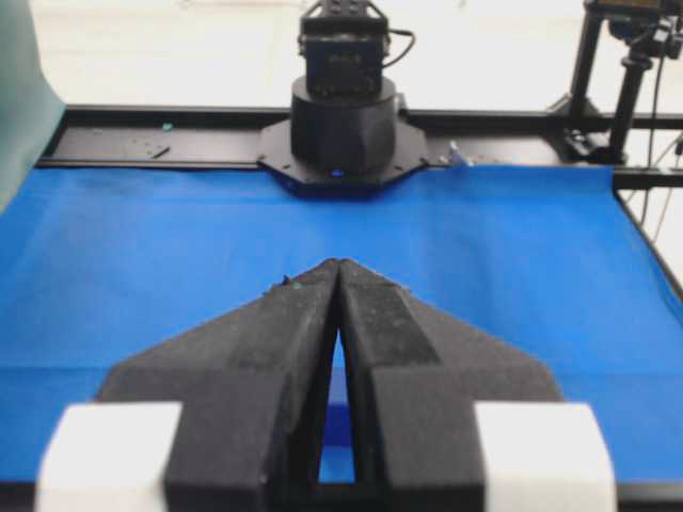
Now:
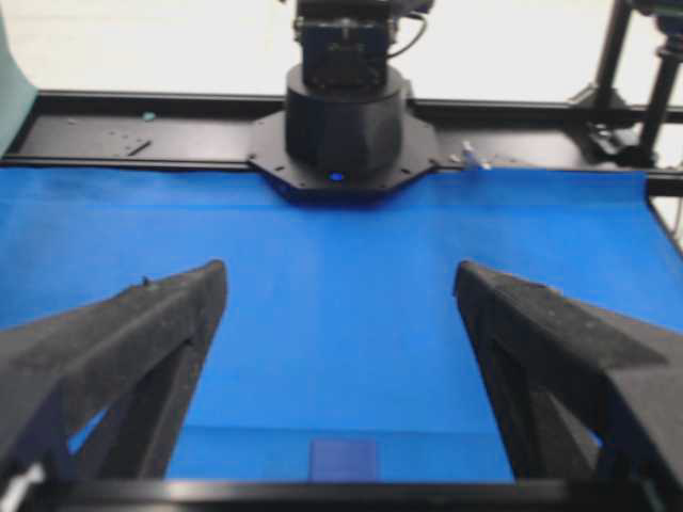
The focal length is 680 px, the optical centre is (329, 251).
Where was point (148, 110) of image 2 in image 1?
[167, 122]
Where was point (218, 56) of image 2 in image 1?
[223, 84]
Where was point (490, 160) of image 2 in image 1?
[474, 159]
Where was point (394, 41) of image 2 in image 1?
[387, 53]
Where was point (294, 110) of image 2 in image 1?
[298, 115]
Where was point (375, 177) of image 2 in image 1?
[371, 174]
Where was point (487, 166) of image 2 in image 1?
[471, 164]
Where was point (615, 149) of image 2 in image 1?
[587, 151]
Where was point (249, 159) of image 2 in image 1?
[259, 160]
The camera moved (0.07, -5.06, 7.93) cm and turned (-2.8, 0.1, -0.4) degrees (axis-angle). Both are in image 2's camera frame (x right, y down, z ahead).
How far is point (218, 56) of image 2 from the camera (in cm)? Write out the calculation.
Match in image 1: (223, 84)
Lens distortion: small
With the camera's turn undone = (223, 84) rotated by (2.8, -0.1, 0.4) degrees = (222, 48)
Shift in y = 48 − 56 = -8 px, too small to triangulate
Depth ≈ 238.6 cm
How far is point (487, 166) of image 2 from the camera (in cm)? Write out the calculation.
Match in image 1: (471, 164)
Lens distortion: small
With the camera's turn undone = (471, 164) rotated by (2.8, -0.1, 0.4) degrees = (472, 131)
Shift in y = 131 − 166 = -35 px
Pixels from centre = 131 − 251 = -120 px
Depth = (focal length × move down − pixels from centre × move ahead) ÷ shift = (680 × (-5.06) − (-120) × 7.93) ÷ (-35) = (-3440.8 − (-951.6)) ÷ (-35) = -2489.2 ÷ (-35) = 71.1 cm
